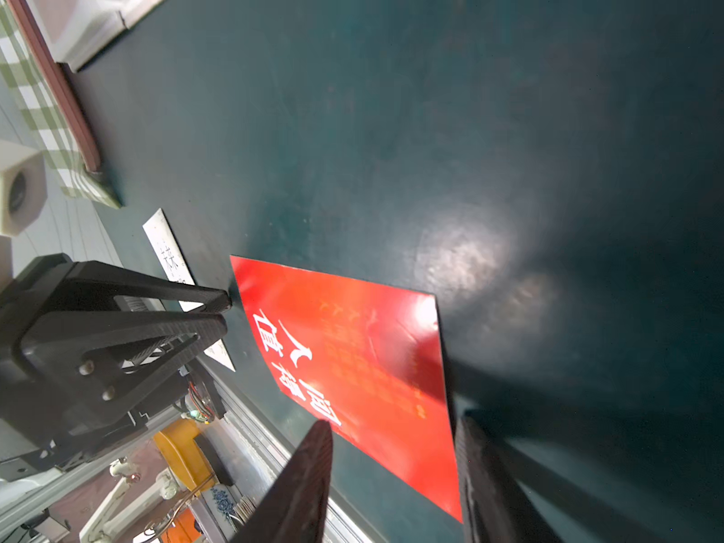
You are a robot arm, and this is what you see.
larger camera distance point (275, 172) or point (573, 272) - Point (275, 172).
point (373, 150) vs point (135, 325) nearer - Point (373, 150).
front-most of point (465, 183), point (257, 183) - Point (465, 183).
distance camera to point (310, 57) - 8.7 cm.
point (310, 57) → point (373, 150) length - 3.2 cm.
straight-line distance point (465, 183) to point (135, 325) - 17.5 cm.
